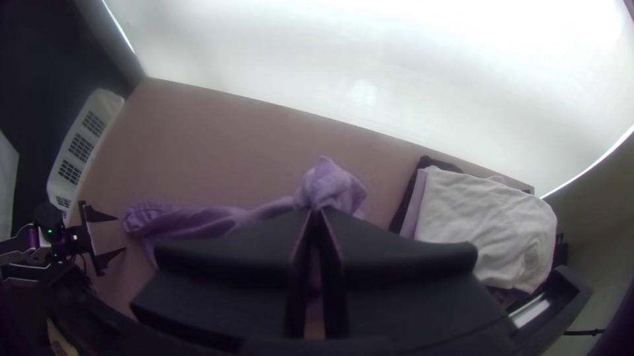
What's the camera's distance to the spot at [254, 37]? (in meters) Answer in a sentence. Along the camera's viewing axis, the spot at [254, 37] is 0.491 meters out.
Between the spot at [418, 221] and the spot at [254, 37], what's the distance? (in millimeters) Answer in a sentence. distance from the spot at [418, 221] to the spot at [254, 37] is roughly 519 millimeters
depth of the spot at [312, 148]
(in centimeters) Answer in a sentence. The camera sees the spot at [312, 148] at a depth of 42.6 centimeters.
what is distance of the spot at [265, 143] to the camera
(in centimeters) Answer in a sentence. The distance from the camera to the spot at [265, 143] is 44.0 centimeters.
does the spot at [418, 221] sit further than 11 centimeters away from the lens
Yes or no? Yes.
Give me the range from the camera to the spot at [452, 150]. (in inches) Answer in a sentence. The camera sees the spot at [452, 150] at a depth of 21.7 inches.
